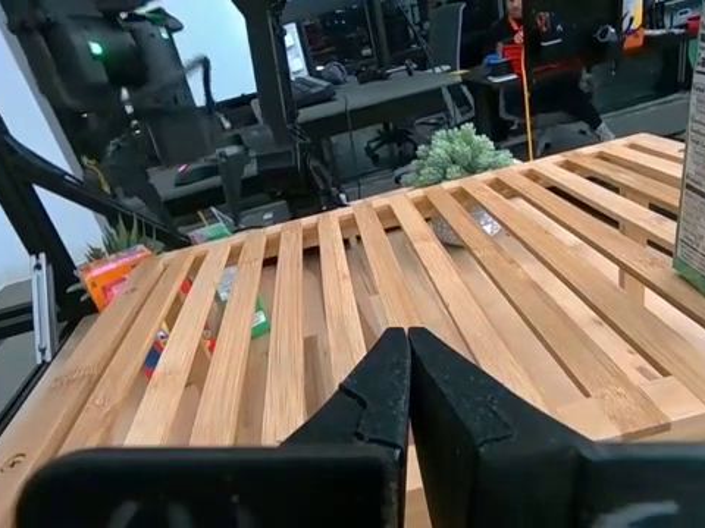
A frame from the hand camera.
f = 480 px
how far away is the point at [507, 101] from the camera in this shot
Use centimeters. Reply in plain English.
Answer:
The distance from the camera to the point at [507, 101] is 255.6 cm.
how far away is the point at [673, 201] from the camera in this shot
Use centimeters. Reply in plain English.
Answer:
The distance from the camera to the point at [673, 201] is 24.8 cm.
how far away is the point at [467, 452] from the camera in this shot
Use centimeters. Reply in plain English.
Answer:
The distance from the camera to the point at [467, 452] is 6.1 cm.
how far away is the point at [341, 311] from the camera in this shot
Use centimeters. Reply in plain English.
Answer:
The distance from the camera to the point at [341, 311] is 22.6 cm.
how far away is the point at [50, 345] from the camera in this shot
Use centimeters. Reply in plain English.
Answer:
The distance from the camera to the point at [50, 345] is 62.2 cm.
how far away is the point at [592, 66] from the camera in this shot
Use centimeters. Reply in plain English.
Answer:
The distance from the camera to the point at [592, 66] is 226.7 cm.
